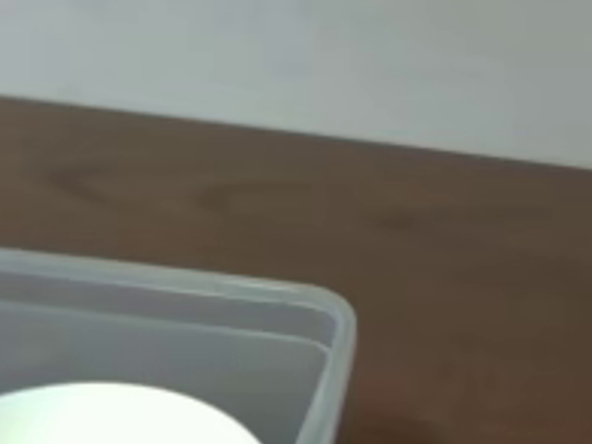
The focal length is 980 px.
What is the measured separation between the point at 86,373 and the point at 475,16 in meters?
0.348

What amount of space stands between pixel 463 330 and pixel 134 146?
27.9cm

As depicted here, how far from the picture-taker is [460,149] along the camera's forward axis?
0.613 meters

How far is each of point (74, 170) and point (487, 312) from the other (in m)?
0.274

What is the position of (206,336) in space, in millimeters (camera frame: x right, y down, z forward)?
(-24, 34, 297)

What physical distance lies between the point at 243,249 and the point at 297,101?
0.488 feet

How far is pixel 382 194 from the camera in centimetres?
57.2

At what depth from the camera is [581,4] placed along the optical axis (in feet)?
1.789

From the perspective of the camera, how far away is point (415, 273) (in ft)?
1.609

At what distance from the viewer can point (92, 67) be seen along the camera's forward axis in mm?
670

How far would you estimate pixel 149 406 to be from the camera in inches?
11.30

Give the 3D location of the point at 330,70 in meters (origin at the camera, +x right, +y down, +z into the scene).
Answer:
(0.024, -0.092, 0.616)

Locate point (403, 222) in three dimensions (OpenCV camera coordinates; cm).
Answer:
(6.1, 0.0, 54.1)

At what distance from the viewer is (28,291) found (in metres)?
0.311

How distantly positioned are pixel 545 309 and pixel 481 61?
0.607ft

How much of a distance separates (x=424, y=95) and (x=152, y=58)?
0.571 ft

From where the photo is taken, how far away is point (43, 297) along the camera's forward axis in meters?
0.310

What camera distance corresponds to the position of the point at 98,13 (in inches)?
25.54
